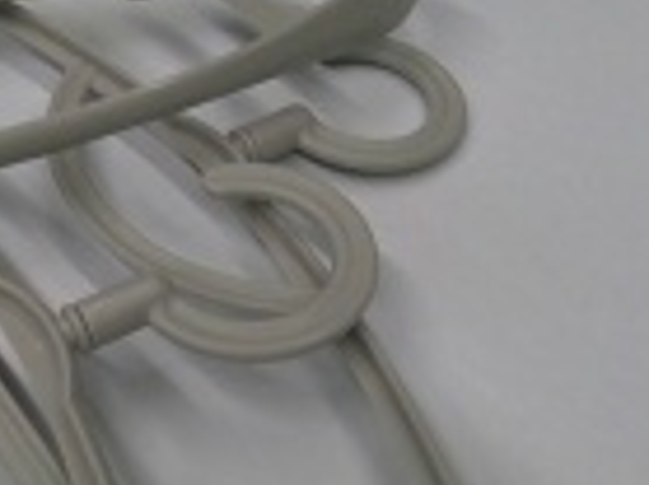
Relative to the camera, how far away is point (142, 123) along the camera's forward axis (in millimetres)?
299

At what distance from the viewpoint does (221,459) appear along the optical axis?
0.25 meters

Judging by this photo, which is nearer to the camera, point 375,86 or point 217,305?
point 217,305

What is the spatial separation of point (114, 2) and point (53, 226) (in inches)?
4.32

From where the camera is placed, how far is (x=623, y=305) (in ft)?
0.97

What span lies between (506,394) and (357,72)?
0.419 feet

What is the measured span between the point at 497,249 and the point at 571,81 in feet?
0.27

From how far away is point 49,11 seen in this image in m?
0.35

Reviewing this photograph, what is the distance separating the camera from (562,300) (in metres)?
0.29

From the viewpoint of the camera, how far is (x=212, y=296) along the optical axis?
0.868 ft

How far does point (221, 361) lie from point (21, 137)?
8.5 centimetres

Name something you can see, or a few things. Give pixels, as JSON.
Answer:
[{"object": "hangers", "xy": [77, 151]}]

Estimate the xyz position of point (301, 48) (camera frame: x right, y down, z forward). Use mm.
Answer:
(-9, -61, 326)

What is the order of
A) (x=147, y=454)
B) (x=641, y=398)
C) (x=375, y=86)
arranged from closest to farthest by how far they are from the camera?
(x=147, y=454) → (x=641, y=398) → (x=375, y=86)

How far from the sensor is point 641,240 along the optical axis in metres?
0.31

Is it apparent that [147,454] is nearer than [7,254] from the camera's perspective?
Yes

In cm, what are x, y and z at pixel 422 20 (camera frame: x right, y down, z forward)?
(3.2, -7.7, 37.1)

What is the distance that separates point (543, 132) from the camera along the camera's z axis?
33.8cm
